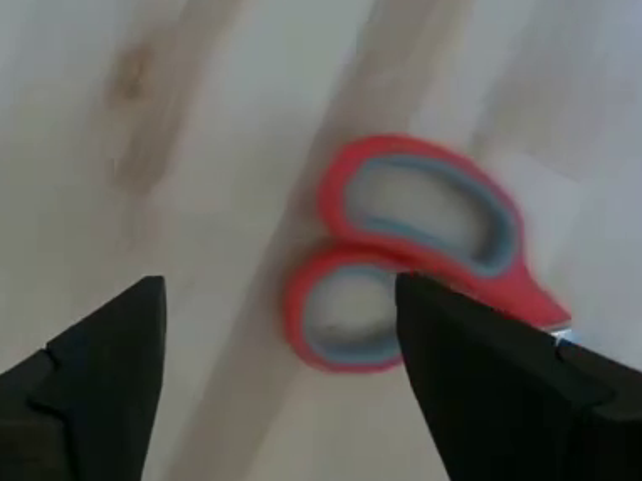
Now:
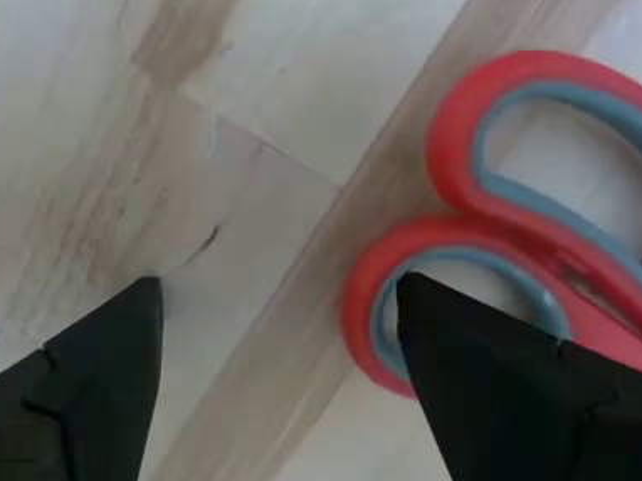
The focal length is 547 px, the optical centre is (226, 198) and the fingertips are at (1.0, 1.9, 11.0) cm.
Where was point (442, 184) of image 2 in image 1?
[334, 225]
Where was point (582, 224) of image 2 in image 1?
[430, 240]
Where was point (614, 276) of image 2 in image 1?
[455, 269]
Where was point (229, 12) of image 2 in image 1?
[171, 146]
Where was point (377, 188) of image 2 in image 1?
[294, 234]
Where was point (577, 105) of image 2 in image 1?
[405, 166]
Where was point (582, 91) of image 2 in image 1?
[410, 156]
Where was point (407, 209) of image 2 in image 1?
[317, 244]
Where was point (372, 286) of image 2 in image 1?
[301, 298]
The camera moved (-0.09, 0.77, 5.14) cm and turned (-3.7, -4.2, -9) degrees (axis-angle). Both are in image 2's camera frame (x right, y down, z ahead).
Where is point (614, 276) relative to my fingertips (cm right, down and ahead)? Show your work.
Match in image 1: (455, 269)
Lens distortion: small
With the camera's turn undone = (455, 269) rotated by (3.7, 4.2, 9) degrees = (490, 274)
Disparity in x = 490 - 614 = -124 px
Pixels from centre = 490 - 226 = 264 px
Depth = (focal length * move right - pixels from centre * move ahead) / disparity = (547 * (-0.09) - 264 * 5.14) / (-124) = (-49.23 - 1356.96) / (-124) = -1406.19 / (-124) = 11.3 cm
Right of the camera = (x - centre x) * depth / focal length = (614 - 226) * 11.3 / 547 = 8.0 cm
Down from the camera = (y - centre y) * depth / focal length = (276 - 198) * 11.3 / 547 = 1.6 cm
From the fingertips = (right, down, depth) - fingertips = (8.0, 1.6, 11.3) - (1.0, 1.9, 11.0) = (7.0, -0.3, 0.3) cm
Between the fingers? no
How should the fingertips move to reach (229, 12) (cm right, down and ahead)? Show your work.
Match in image 1: (171, 146)
Lens distortion: small
With the camera's turn undone = (171, 146) rotated by (3.7, 4.2, 9) degrees = (222, 106)
Disparity in y = 106 - 12 = 94 px
Pixels from centre = 106 - 198 = -92 px
Depth = (focal length * move down - pixels from centre * move ahead) / disparity = (547 * 0.77 - (-92) * 5.14) / 94 = (421.19 - (-472.88)) / 94 = 894.07 / 94 = 9.5 cm
Right of the camera = (x - centre x) * depth / focal length = (229 - 226) * 9.5 / 547 = 0.1 cm
Down from the camera = (y - centre y) * depth / focal length = (12 - 198) * 9.5 / 547 = -3.2 cm
From the fingertips = (right, down, depth) - fingertips = (0.1, -3.2, 9.5) - (1.0, 1.9, 11.0) = (-0.9, -5.1, -1.5) cm
Between the fingers? no
